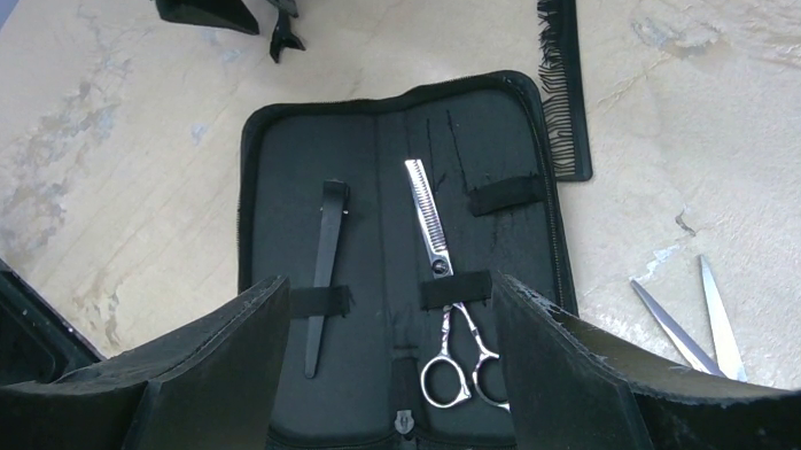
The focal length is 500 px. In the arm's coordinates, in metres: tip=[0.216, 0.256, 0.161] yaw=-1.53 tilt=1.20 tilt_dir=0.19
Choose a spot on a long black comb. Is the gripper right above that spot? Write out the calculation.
Long black comb: at (559, 70)
Where the gripper would land: (482, 334)
Error right in the image ≈ 0.056 m
Error up in the image ≈ 0.154 m
Image right, in the arm's axes = (cos(yaw), sin(yaw)) = (cos(-1.53), sin(-1.53)) = (0.041, -0.999)
Image up, in the arm's axes = (-sin(yaw), cos(yaw)) = (0.999, 0.041)
Move = error right × image right + error up × image up = 0.056 × (0.041, -0.999) + 0.154 × (0.999, 0.041) = (0.156, -0.050) m
New position = tip + move = (0.216, 0.256) + (0.156, -0.050) = (0.372, 0.206) m
Distance to move = √(0.156² + (-0.050)²) = 0.164 m
Lined up (within 0.02 m)? 0.164 ≥ 0.02, so no
